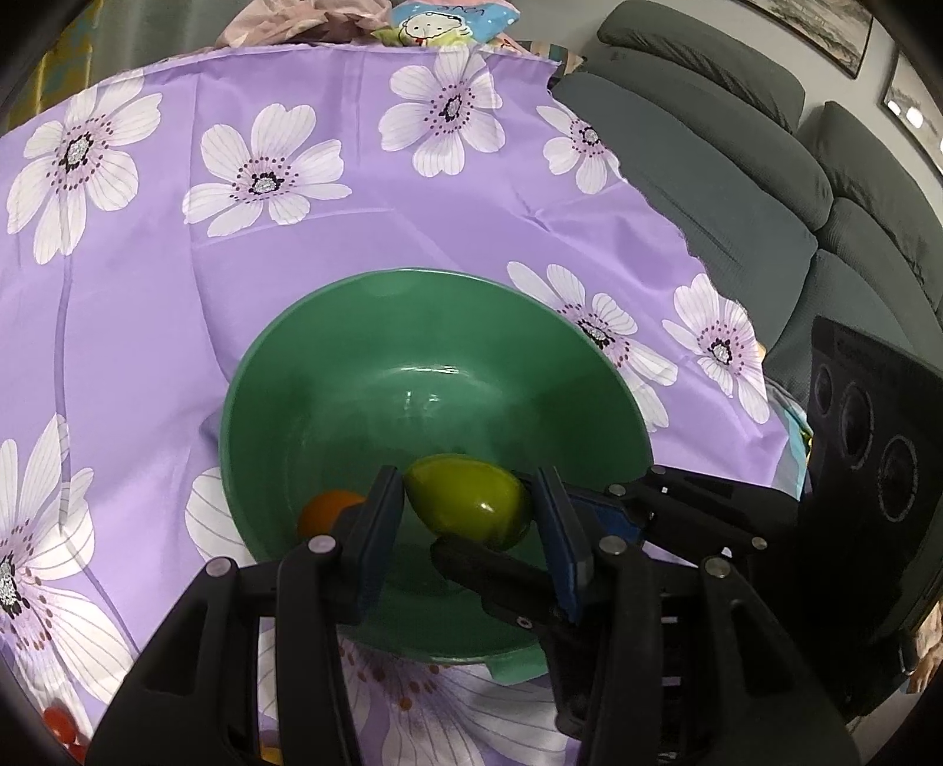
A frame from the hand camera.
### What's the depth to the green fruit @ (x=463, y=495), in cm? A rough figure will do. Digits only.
10

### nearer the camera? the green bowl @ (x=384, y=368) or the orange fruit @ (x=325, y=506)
orange fruit

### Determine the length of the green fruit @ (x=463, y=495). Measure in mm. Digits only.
41

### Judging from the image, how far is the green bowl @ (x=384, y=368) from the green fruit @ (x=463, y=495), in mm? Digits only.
145

